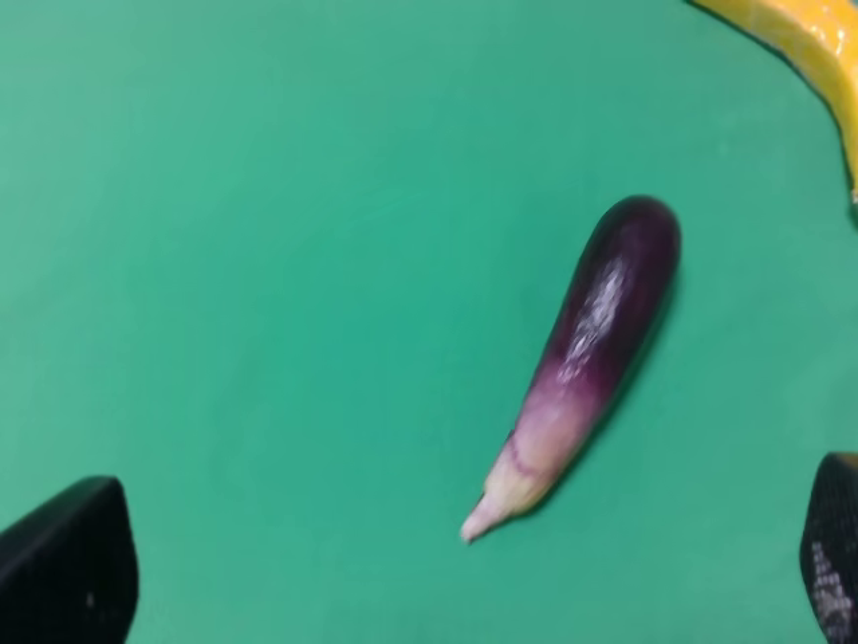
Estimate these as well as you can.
Input: Measured side to side, is the eggplant at pixel (x=591, y=350) larger than 1.9 centimeters? Write 1 for yes and 0 for no.
Output: 1
Input: The eggplant at pixel (x=591, y=350): how long (cm)?
Output: 14.8 centimeters
Input: The eggplant at pixel (x=591, y=350) is how far from the camera (cm)?
Output: 34.1 centimeters
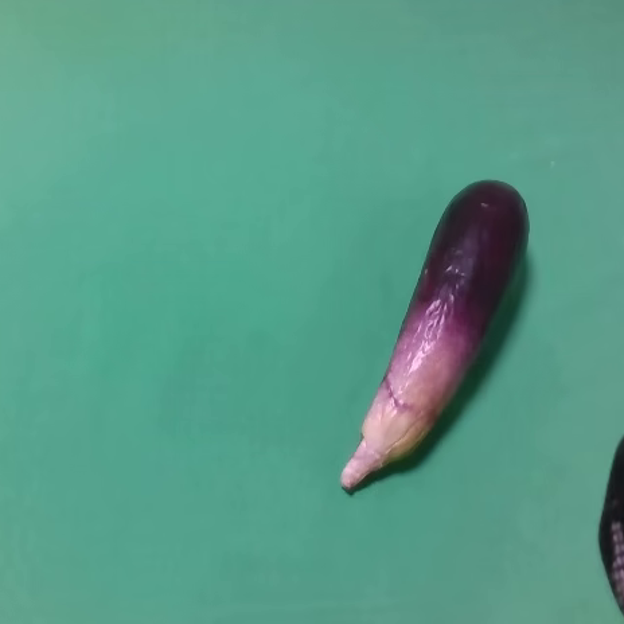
Input: Measured side to side, is the purple eggplant at pixel (x=444, y=326) larger than 7 centimeters? Write 1 for yes and 0 for no.
Output: 0
Input: The purple eggplant at pixel (x=444, y=326) is how far from the camera (cm)?
Output: 35.7 centimeters
